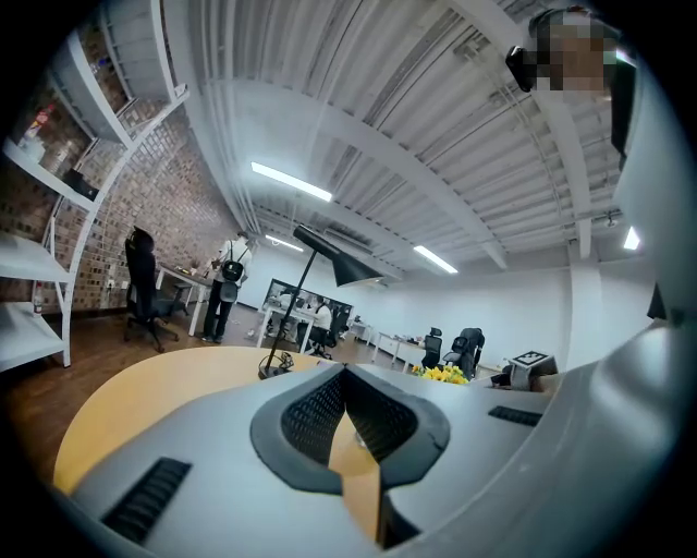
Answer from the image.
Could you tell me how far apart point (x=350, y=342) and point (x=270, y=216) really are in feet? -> 15.7ft
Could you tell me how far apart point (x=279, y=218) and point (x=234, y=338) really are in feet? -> 11.0ft
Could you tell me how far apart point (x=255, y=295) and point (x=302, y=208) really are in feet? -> 11.1ft
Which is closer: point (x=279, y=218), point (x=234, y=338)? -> Point (x=234, y=338)
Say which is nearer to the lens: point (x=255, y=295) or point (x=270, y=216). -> Point (x=270, y=216)
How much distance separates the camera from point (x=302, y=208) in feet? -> 12.2ft
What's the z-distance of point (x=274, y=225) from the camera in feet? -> 14.8ft
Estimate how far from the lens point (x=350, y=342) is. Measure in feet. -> 18.4ft
